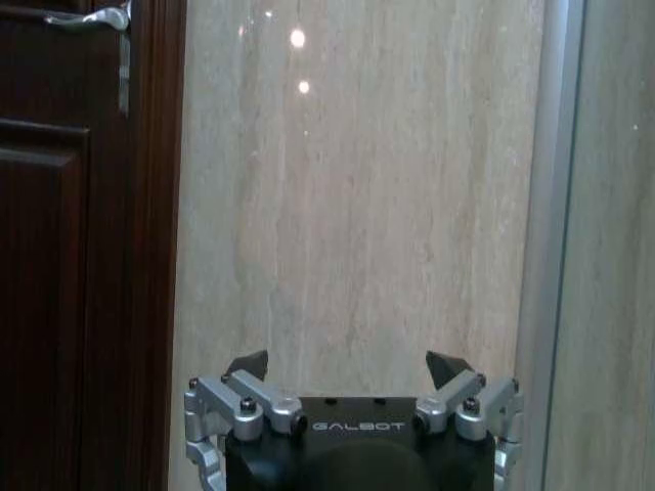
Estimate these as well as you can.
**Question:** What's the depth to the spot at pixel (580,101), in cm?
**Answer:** Roughly 46.3 centimeters.

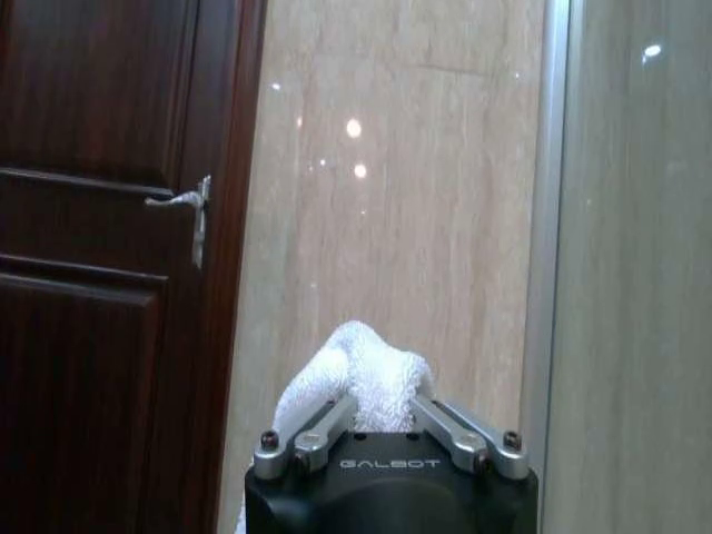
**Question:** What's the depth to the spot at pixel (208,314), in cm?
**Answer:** Roughly 63.1 centimeters.

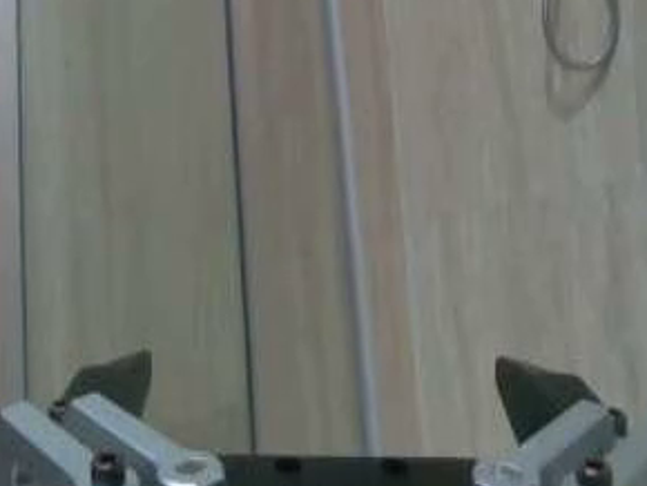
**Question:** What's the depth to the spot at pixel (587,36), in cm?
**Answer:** Roughly 128.1 centimeters.

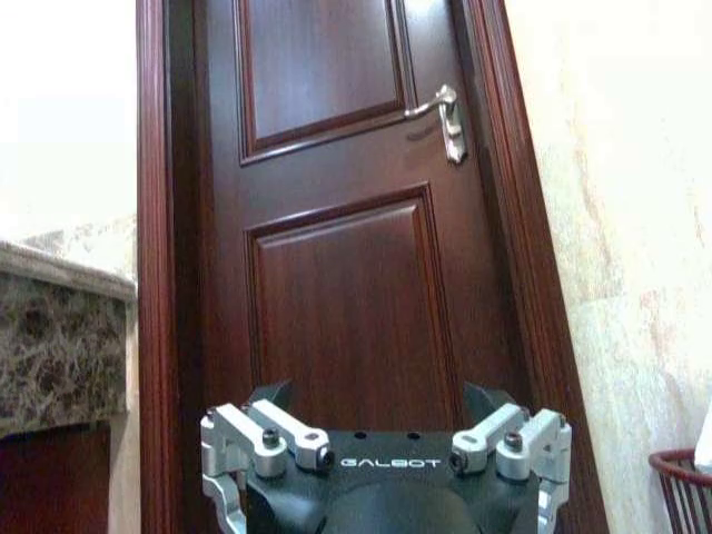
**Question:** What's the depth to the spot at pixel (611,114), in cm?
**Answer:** Roughly 69.9 centimeters.

